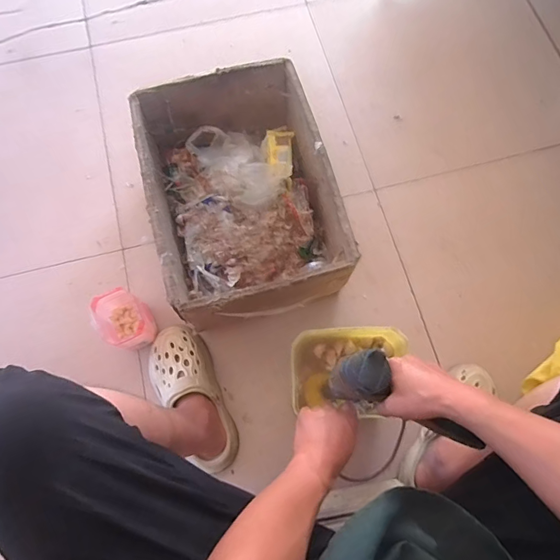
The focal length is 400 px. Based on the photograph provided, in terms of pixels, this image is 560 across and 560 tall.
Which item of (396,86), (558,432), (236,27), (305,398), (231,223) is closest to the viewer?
(558,432)

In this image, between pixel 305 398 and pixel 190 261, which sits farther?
pixel 190 261

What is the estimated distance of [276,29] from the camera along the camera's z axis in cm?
108.3

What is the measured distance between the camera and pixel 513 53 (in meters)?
1.037

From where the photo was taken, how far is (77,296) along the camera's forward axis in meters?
0.843

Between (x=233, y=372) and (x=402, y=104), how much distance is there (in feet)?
2.455

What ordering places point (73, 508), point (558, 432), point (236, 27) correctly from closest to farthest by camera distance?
point (73, 508) < point (558, 432) < point (236, 27)

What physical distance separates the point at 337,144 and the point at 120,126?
20.63 inches

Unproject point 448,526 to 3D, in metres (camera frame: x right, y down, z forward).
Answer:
(0.167, 0.244, 0.397)

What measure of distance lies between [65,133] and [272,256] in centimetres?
61.9

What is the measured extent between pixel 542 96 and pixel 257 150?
0.735 meters

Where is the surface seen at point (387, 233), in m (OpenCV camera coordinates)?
(0.240, -0.103, 0.897)

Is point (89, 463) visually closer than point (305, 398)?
Yes

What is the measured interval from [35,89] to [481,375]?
48.51 inches

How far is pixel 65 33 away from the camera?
105.7 cm

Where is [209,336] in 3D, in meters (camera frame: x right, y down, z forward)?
(-0.147, 0.117, 0.836)

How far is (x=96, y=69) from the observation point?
1020 millimetres

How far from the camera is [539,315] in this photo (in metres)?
0.853

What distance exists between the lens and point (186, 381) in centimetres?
73.1

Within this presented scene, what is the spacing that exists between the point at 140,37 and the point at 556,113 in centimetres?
107.2

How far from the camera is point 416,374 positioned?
0.502m

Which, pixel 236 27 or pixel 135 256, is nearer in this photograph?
pixel 135 256

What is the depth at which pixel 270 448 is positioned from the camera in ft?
2.570
